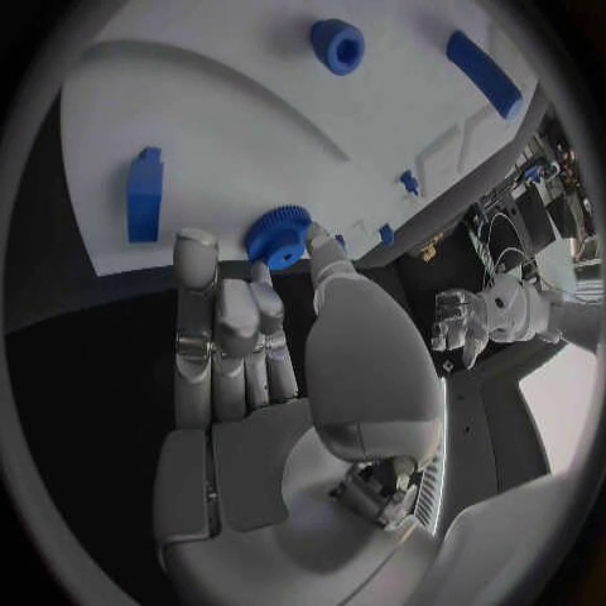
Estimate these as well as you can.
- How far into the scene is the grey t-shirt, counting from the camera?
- I'd need a view that shows the grey t-shirt, and this one doesn't.
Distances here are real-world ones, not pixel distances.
- The spot at [412, 182] is how far from the spot at [201, 203]?
- Around 17.9 cm.
- Find the distance between the spot at [154, 196] and the spot at [250, 167].
- Around 5.4 cm.
- Locate the small blue toothed gear with one point.
- [279, 234]
